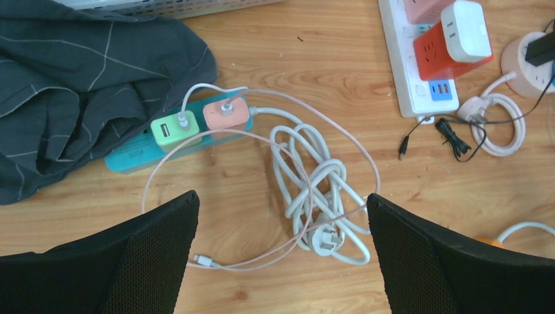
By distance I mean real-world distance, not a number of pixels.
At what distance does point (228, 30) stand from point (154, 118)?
0.558 feet

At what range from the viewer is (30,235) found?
286 millimetres

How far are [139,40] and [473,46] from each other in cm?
35.9

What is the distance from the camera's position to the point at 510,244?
1.365ft

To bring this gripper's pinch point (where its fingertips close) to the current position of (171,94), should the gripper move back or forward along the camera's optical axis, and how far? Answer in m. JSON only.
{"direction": "forward", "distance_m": 0.136}

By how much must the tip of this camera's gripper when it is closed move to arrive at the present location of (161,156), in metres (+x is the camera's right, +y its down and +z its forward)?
(-0.127, -0.022, 0.148)

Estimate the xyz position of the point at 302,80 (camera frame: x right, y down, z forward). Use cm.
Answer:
(2.6, -10.5, 37.6)

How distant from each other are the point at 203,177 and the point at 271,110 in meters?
0.116

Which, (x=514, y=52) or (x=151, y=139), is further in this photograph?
(x=514, y=52)

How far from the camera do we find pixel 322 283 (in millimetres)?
347

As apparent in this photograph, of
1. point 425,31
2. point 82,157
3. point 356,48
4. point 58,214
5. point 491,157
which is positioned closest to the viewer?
point 82,157

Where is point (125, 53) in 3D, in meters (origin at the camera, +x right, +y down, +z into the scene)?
(-0.163, -0.111, 0.290)

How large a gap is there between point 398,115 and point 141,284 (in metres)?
0.391

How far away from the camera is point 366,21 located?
0.410 meters

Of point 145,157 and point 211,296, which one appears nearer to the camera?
point 145,157

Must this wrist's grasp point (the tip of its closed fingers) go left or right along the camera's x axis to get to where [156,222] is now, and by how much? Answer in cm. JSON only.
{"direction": "left", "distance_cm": 4.4}

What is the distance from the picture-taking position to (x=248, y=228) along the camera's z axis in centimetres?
33.6

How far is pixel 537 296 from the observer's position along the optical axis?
0.168ft

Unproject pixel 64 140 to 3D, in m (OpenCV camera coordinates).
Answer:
(-0.209, -0.019, 0.267)

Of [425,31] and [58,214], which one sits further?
[425,31]

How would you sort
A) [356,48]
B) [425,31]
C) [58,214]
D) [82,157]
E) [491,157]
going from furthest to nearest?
[491,157], [356,48], [425,31], [58,214], [82,157]

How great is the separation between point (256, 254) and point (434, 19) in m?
0.389

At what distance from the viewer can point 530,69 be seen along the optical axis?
0.431m

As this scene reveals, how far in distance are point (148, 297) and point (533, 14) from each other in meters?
0.692

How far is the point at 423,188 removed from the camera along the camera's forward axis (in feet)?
1.299

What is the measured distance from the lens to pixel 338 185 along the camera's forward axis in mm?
344

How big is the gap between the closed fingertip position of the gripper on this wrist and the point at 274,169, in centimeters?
18.2
